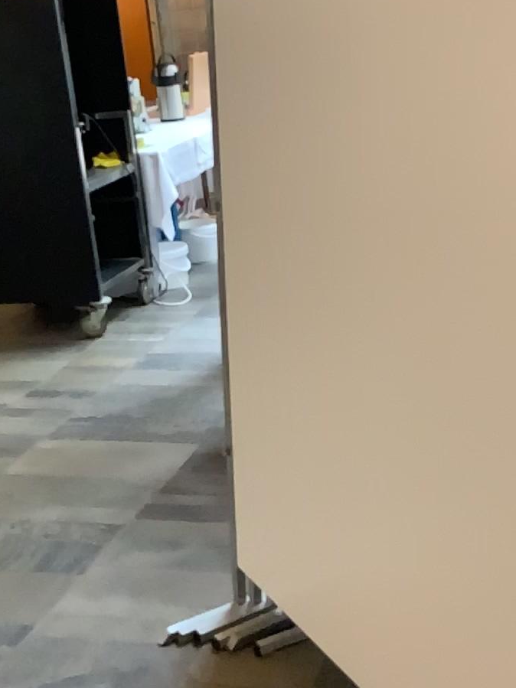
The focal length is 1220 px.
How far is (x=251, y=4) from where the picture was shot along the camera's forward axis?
229cm

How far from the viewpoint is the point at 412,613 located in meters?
2.28

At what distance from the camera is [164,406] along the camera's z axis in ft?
14.8

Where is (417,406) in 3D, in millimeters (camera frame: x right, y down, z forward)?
(277, 108, 2110)

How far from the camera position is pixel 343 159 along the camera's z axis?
84.5 inches

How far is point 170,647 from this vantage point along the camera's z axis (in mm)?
2886

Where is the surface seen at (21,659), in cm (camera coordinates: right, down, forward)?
(-56, 74, 292)

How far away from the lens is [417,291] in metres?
2.04

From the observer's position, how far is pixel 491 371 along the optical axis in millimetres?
1908

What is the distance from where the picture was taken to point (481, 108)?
179 centimetres

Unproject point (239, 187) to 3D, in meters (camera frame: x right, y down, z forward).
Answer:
(-0.04, -0.32, 2.53)

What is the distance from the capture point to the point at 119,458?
161 inches
